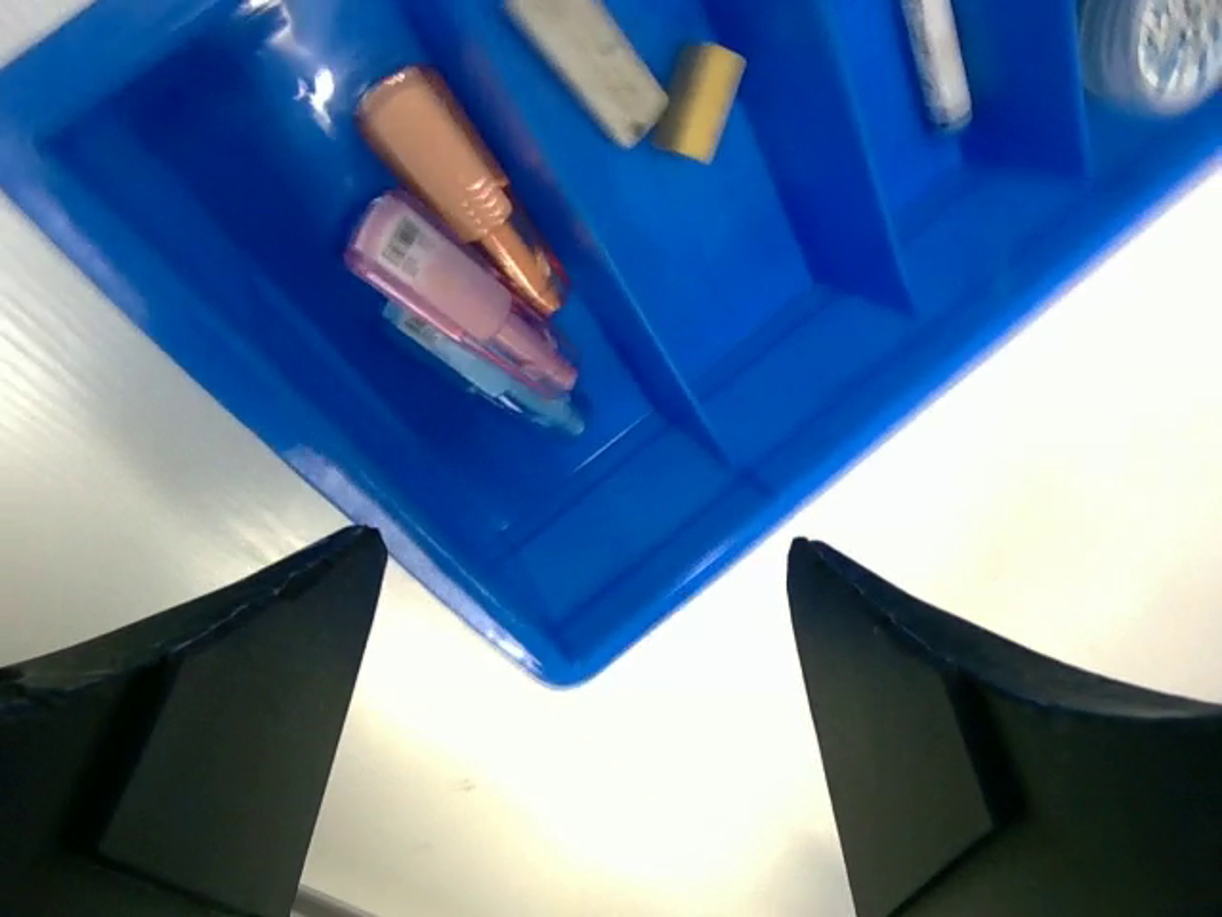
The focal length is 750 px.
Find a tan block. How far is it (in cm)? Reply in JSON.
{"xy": [697, 100], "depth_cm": 23.1}
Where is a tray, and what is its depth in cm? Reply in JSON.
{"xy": [802, 325], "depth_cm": 28.9}
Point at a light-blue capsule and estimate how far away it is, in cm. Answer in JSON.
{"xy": [495, 373], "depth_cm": 24.4}
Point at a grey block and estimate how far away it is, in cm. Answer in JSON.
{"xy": [589, 67], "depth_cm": 22.1}
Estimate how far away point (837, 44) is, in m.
0.206
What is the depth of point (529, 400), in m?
0.257
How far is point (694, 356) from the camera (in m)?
0.295
